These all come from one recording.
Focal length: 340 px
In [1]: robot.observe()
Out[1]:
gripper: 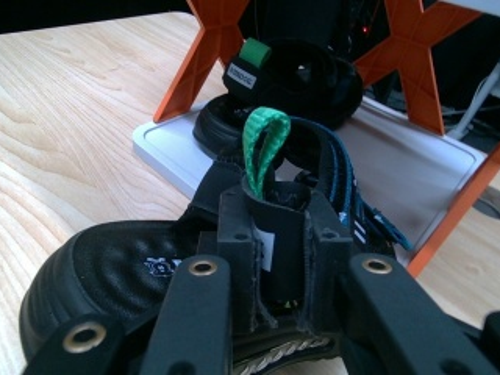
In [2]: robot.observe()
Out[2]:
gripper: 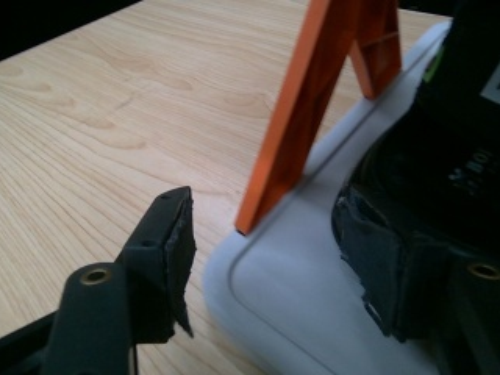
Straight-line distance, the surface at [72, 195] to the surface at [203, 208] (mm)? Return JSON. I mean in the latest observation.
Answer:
{"answer_mm": 70}
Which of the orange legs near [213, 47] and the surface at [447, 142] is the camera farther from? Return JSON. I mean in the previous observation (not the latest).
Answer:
{"answer": "surface at [447, 142]"}
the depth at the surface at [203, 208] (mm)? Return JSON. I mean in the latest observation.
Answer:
{"answer_mm": 158}
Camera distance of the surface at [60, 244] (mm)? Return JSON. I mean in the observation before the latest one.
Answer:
{"answer_mm": 211}
